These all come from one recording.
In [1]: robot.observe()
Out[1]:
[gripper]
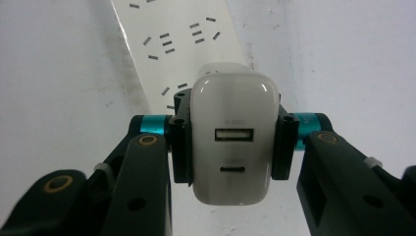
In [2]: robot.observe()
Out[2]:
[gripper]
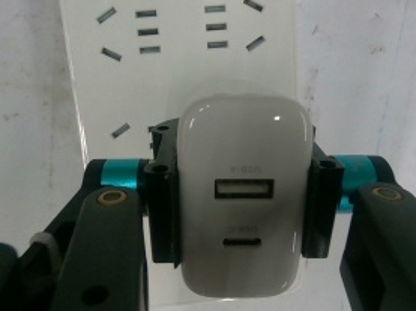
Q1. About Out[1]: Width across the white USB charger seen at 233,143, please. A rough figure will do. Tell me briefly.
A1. For the white USB charger seen at 233,143, the width is 33 mm.

